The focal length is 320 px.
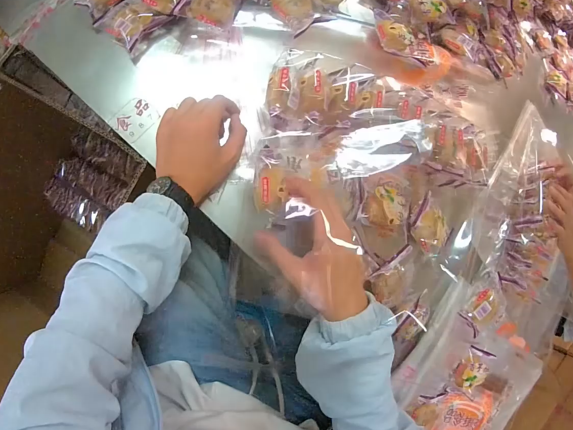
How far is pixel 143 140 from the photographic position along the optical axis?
35.7 centimetres

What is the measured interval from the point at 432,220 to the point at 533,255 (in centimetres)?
24.6

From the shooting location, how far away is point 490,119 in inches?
19.25

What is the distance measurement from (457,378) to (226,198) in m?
0.46

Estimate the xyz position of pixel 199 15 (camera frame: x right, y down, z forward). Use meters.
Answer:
(-0.100, -0.249, 0.321)

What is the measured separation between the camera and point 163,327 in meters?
0.43

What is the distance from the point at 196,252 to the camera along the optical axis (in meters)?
0.48

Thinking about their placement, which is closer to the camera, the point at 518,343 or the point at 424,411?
the point at 424,411

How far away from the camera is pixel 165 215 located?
0.28 metres

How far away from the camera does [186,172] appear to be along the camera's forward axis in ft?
1.05

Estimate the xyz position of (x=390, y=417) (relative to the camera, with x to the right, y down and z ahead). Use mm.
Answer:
(129, 234, 301)

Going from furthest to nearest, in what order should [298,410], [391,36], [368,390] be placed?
[298,410]
[391,36]
[368,390]

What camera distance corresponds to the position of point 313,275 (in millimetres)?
308

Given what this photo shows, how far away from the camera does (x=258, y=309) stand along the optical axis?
48.6 centimetres

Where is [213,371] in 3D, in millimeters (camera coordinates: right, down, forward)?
(-106, 229, 413)

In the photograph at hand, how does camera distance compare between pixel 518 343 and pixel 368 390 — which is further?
pixel 518 343

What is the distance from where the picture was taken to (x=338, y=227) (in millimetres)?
386

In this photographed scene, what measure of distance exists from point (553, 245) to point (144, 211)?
2.697 ft

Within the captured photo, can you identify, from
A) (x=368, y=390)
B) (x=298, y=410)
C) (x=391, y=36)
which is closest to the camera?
(x=368, y=390)

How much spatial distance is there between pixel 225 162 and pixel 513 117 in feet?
1.96

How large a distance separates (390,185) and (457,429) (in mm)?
484

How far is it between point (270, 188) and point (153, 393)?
0.26 meters
